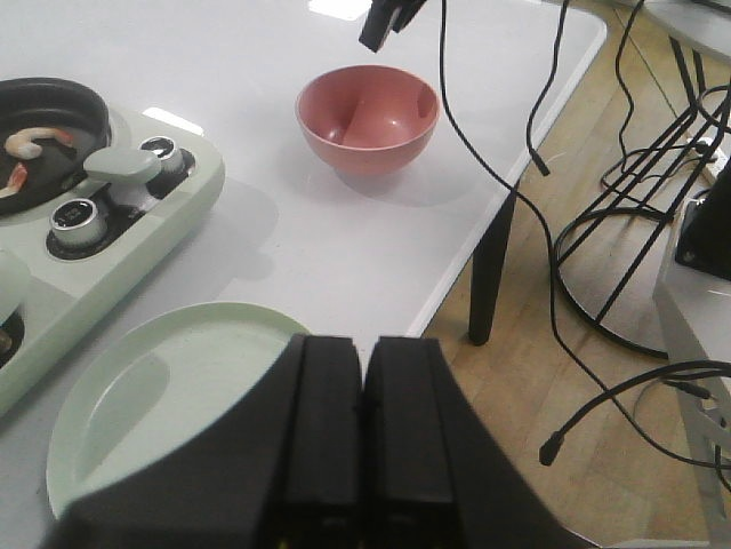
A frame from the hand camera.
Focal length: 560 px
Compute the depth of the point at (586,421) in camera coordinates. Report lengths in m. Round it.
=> Relative to the camera, the point at (586,421) sits at a depth of 1.24 meters.
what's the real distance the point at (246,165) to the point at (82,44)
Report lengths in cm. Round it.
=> The Euclidean distance from the point at (246,165) to the point at (82,44) measures 33 centimeters.
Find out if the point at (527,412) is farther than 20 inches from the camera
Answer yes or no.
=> yes
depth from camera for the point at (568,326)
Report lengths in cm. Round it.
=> The distance between the lens and the point at (568,326) is 140 centimeters.
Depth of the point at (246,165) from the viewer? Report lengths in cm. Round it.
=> The point at (246,165) appears at a camera distance of 56 centimeters.
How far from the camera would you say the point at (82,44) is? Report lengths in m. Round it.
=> The range from the camera to the point at (82,44) is 0.70 meters.
